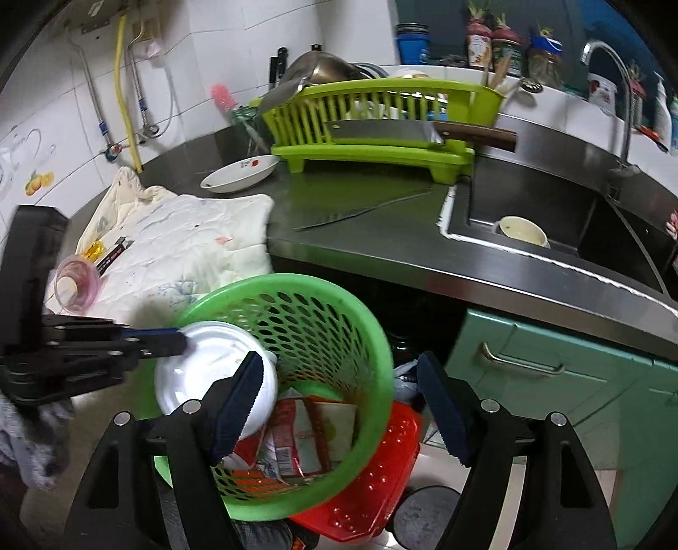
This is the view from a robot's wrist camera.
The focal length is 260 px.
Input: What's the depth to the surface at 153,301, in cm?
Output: 26.1
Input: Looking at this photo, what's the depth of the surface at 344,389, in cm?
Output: 39.6
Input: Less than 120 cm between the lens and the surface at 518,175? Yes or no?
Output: Yes
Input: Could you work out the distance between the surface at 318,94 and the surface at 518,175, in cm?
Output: 49.6
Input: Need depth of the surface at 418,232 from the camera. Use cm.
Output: 29.6
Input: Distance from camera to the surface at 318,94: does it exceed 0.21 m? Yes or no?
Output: Yes
